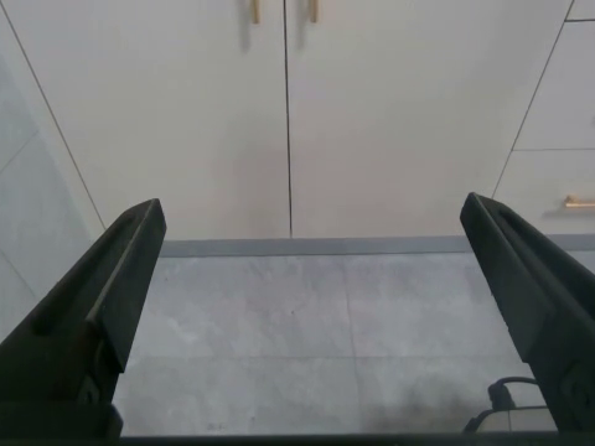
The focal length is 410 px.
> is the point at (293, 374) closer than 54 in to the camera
Yes
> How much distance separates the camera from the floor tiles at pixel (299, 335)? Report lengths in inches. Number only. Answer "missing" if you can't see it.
33
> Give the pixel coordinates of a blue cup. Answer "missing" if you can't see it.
missing
